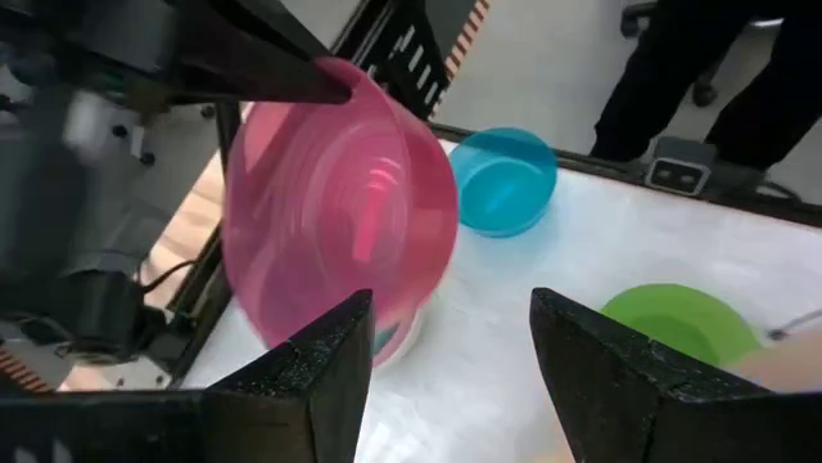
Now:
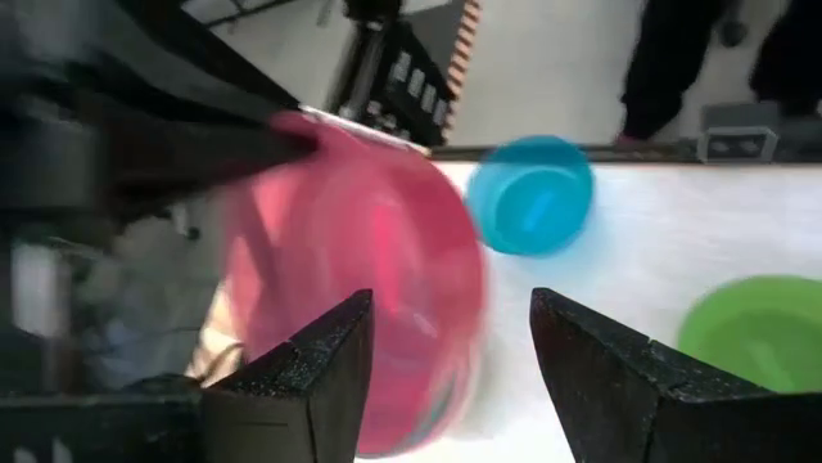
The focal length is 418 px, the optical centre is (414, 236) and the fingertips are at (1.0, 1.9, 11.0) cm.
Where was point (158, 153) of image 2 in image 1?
[220, 50]
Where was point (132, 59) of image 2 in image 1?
out of view
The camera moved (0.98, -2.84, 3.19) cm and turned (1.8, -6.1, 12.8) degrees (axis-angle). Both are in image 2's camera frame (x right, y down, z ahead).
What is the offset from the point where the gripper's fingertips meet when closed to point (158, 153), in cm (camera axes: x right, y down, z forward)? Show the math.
Match in image 1: (220, 50)
Lens distortion: small
Without the rotation = (220, 50) rotated by (-1.8, 6.1, -12.8) degrees = (241, 113)
Parallax in x = 241 - 158 = 83 px
Pixels from centre = 241 - 414 = -173 px
Depth = (focal length × move right - pixels from centre × move ahead) / parallax = (418 × 0.98 - (-173) × 3.19) / 83 = (409.64 - (-551.87)) / 83 = 961.51 / 83 = 11.6 cm
Right of the camera = (x - centre x) × depth / focal length = (158 - 414) × 11.6 / 418 = -7.1 cm
Down from the camera = (y - centre y) × depth / focal length = (153 - 236) × 11.6 / 418 = -2.3 cm
From the fingertips = (right, down, depth) - fingertips = (-7.1, -2.3, 11.6) - (1.0, 1.9, 11.0) = (-8.1, -4.2, 0.6) cm
Between the fingers? no
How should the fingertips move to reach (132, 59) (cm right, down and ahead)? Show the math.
Match in image 1: out of view, so can't triangulate
Estimated depth ≈ 11.7 cm
Right of the camera = (x - centre x) × depth / focal length = (132 - 414) × 11.7 / 418 = -7.9 cm
Down from the camera = (y - centre y) × depth / focal length = (59 - 236) × 11.7 / 418 = -5.0 cm
From the fingertips = (right, down, depth) - fingertips = (-7.9, -5.0, 11.7) - (1.0, 1.9, 11.0) = (-8.9, -6.9, 0.7) cm
Between the fingers? no
